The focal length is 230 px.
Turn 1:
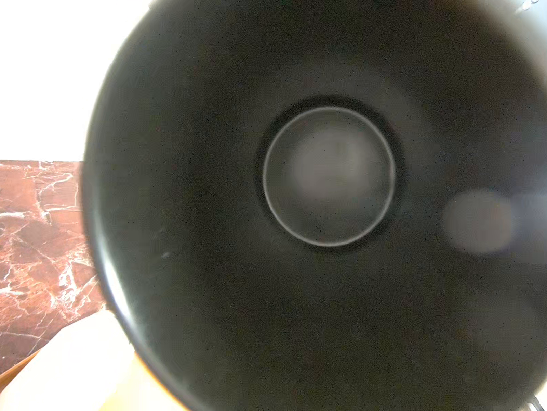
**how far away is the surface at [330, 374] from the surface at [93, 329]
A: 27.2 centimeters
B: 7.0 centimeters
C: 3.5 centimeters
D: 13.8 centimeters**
A

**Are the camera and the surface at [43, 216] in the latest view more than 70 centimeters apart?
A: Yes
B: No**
B

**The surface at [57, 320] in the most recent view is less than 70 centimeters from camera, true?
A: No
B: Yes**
B

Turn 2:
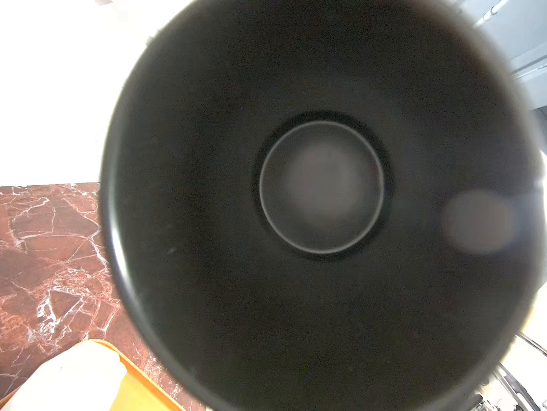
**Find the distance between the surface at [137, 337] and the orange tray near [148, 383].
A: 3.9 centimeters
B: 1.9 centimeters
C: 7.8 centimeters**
C

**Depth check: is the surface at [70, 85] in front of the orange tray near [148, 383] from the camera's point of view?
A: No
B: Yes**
A

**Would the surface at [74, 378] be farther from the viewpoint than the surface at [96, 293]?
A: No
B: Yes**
A

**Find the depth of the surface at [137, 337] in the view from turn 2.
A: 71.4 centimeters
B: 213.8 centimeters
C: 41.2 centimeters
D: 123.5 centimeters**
C

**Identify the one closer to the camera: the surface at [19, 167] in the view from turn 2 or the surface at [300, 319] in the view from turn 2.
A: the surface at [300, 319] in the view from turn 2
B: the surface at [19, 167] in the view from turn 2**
A

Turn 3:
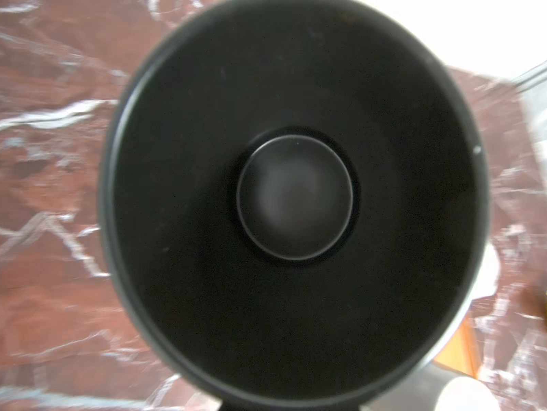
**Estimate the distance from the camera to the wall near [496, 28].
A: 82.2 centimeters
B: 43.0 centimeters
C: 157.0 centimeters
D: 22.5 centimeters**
B

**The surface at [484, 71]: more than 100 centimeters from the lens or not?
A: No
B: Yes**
A

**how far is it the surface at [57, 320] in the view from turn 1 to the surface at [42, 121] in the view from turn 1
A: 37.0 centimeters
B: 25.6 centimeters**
A

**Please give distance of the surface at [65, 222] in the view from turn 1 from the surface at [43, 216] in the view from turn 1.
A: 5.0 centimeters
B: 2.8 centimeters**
B

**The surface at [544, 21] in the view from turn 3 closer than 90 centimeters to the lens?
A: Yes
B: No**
A

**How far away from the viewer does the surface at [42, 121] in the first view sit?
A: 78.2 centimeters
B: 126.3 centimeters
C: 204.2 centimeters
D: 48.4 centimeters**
D

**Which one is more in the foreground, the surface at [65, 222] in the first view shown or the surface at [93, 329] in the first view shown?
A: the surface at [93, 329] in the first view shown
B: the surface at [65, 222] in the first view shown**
A

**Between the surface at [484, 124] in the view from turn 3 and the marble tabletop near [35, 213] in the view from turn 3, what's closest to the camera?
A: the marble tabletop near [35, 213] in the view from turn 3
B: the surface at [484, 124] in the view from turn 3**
A

